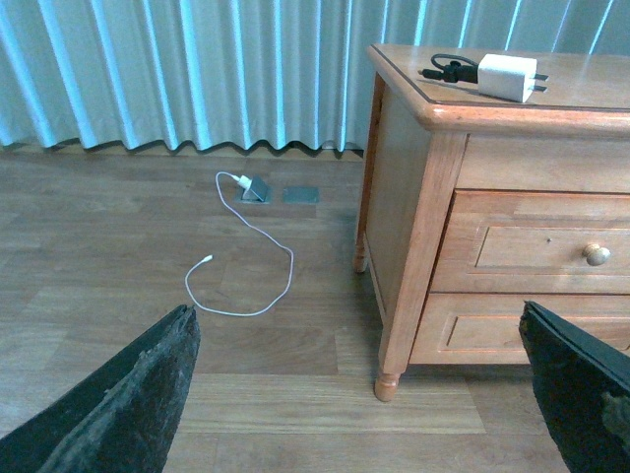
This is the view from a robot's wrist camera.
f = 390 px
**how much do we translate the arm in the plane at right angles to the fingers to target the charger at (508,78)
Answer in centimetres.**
17.5 centimetres right, 1.9 centimetres up.

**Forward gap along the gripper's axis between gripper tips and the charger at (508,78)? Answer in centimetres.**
About 31.9 centimetres.

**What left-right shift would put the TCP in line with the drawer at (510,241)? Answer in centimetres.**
22.9 centimetres right.

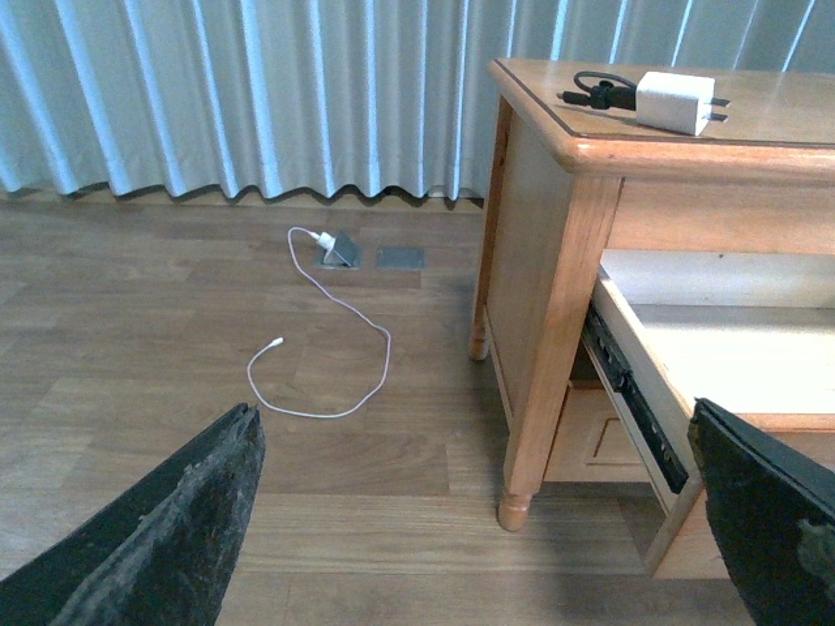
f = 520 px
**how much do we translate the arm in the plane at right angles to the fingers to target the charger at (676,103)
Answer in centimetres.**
17.7 centimetres right, 1.9 centimetres up.

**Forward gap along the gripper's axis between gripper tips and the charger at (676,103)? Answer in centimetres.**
About 31.8 centimetres.

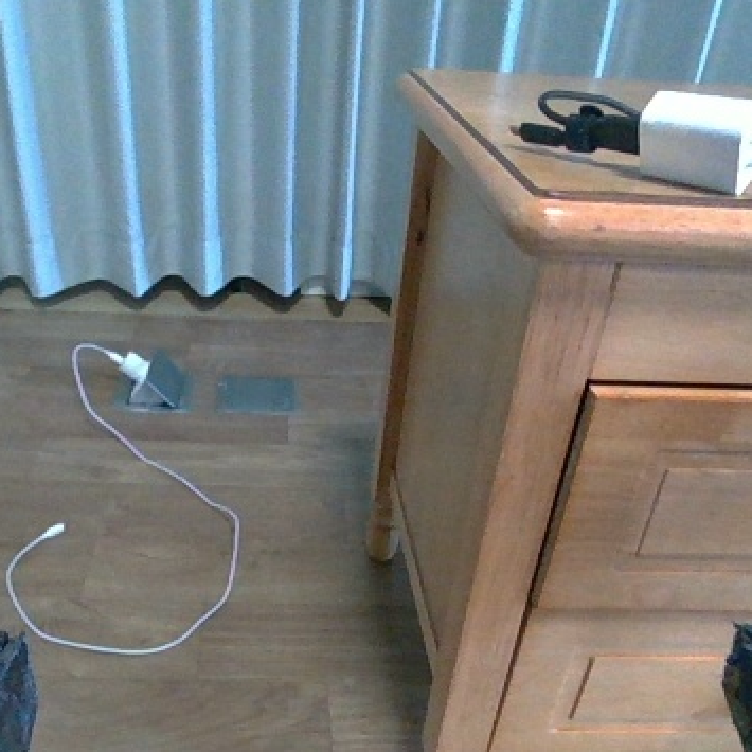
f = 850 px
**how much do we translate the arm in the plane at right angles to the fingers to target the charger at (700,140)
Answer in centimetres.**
17.4 centimetres right, 2.1 centimetres up.

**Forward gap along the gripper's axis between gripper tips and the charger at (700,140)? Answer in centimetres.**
About 31.9 centimetres.

